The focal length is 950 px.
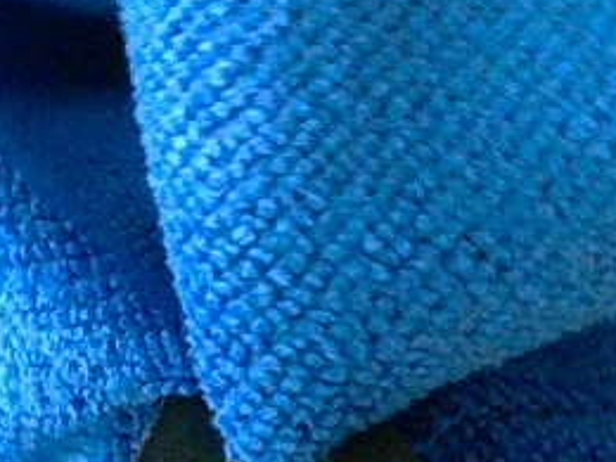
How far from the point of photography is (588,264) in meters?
0.086

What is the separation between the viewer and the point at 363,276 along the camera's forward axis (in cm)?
7.7

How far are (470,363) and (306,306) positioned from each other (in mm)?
16

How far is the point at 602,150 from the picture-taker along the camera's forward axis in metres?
0.084

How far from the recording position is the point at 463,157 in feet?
0.259

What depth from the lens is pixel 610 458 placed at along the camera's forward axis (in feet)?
0.312

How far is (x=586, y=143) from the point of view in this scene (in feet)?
0.274

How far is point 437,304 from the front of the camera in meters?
0.080

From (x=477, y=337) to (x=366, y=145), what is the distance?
0.019m

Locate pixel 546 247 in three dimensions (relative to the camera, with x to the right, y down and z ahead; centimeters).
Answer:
(1.9, 0.1, 8.3)

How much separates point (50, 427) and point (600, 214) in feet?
0.175

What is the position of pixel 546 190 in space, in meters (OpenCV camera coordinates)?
(0.019, -0.004, 0.082)

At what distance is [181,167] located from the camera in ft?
0.253

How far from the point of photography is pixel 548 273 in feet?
0.274

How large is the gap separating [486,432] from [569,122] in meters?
0.029

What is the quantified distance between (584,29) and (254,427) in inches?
1.73

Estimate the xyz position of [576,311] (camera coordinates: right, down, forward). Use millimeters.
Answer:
(23, 7, 88)
